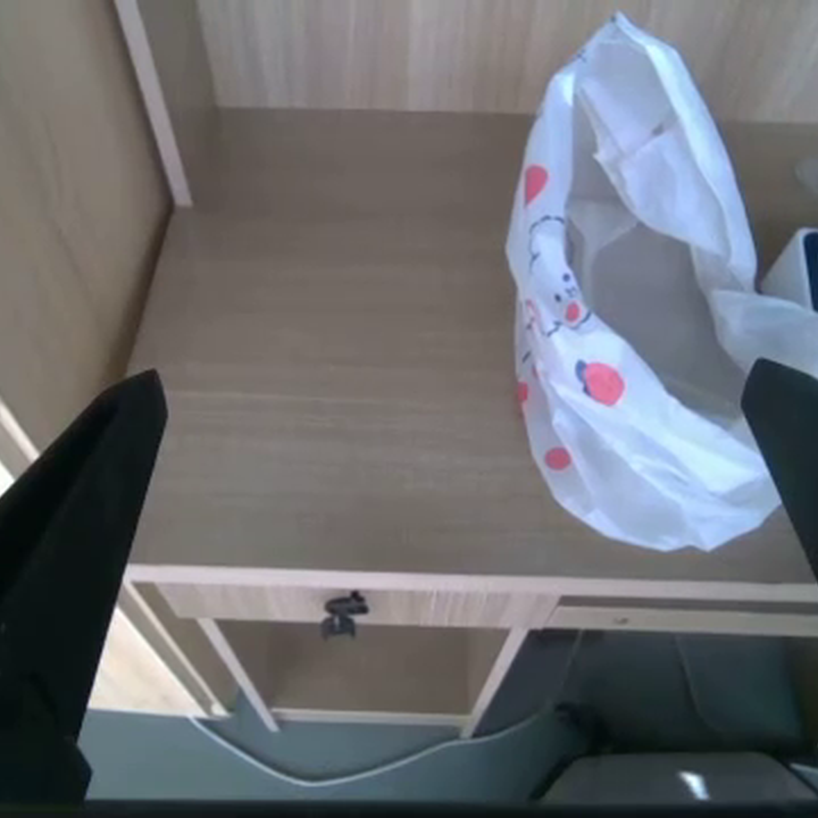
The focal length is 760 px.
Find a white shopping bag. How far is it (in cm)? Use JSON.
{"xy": [632, 251], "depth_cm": 61.1}
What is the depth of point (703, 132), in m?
0.509
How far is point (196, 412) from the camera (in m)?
0.530
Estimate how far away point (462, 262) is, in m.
0.618
